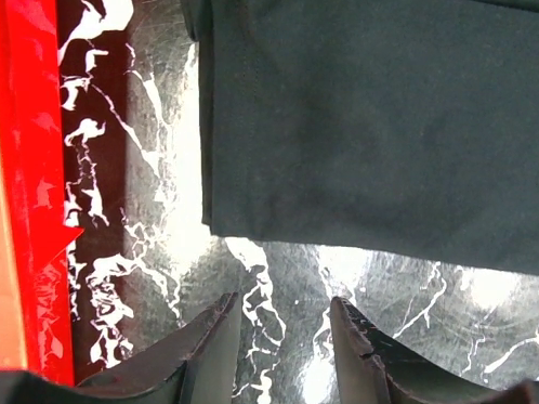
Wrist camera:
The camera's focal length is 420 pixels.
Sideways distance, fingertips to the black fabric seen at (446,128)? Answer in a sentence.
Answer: The sideways correction needed to align the end effector with the black fabric seen at (446,128) is 78 millimeters right.
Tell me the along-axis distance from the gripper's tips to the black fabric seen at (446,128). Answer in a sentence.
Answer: The approach-axis offset between the TCP and the black fabric seen at (446,128) is 100 millimeters.
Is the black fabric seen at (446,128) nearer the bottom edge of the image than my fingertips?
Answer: No.
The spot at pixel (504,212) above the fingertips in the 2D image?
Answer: Yes.
